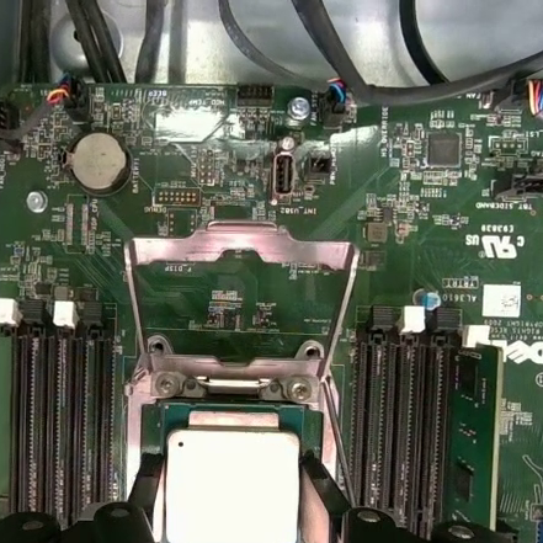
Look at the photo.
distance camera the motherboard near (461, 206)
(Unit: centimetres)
The camera is 17.4 cm from the motherboard near (461, 206).
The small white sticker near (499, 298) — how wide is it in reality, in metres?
My estimate is 0.013 m.
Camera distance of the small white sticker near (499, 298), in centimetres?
Somewhere near 17.4 cm.
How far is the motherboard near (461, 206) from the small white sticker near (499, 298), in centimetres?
Close to 3.6 cm.
